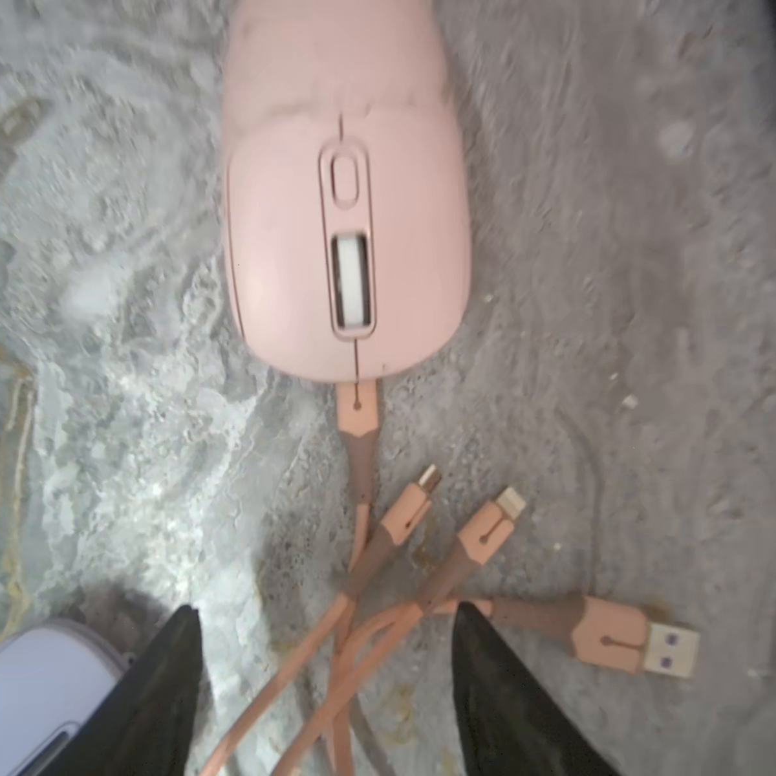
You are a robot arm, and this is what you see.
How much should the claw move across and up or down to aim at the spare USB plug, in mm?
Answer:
82 right, then 14 down
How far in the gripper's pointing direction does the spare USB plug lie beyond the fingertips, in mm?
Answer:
6
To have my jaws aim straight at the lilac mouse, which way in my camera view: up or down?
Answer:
down
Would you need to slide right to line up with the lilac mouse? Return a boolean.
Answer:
False
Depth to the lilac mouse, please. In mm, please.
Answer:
97
